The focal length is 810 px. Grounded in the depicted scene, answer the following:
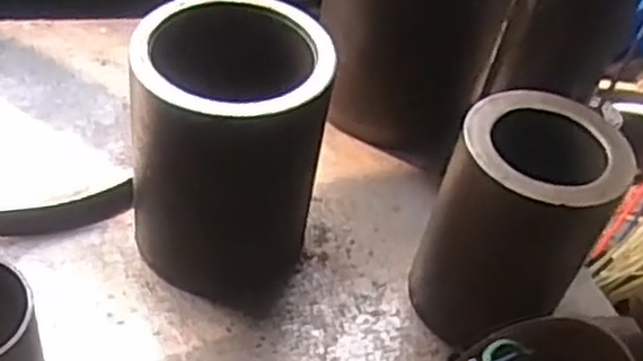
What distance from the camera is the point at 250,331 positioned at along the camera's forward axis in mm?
494

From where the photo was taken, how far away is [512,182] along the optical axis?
42.1cm

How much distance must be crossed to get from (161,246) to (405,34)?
236 millimetres

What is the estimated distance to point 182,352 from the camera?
474mm

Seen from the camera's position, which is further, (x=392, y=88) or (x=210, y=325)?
(x=392, y=88)

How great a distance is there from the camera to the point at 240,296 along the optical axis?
19.69 inches

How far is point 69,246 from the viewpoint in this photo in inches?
20.43

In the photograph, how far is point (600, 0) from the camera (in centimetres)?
47.6

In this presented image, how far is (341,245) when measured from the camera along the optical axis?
55.4 centimetres

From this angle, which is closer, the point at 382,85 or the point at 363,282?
the point at 363,282

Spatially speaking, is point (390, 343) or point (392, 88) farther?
point (392, 88)

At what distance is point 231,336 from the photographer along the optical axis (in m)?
0.489

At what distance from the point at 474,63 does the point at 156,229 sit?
0.889ft

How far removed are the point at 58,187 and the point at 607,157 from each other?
33.1 cm

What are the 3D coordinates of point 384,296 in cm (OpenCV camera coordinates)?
(3.9, 7.5, 52.7)

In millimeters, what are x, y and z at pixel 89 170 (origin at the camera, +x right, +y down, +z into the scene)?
(-158, -7, 539)

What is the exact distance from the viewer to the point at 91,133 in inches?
22.38

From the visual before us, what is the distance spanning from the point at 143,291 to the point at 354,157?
201 millimetres

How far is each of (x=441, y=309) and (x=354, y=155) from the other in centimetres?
15.9

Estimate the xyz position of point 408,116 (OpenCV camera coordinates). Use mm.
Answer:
(64, -47, 623)
